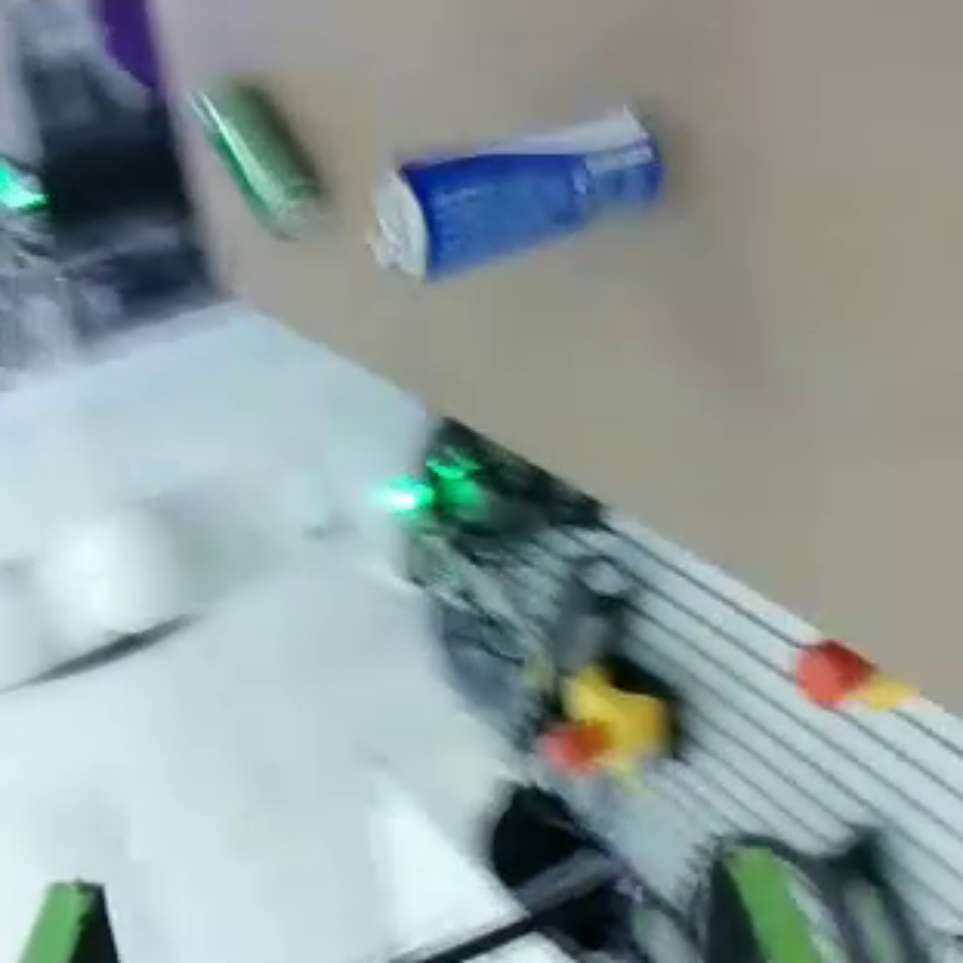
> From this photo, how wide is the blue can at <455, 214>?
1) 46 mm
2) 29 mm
1
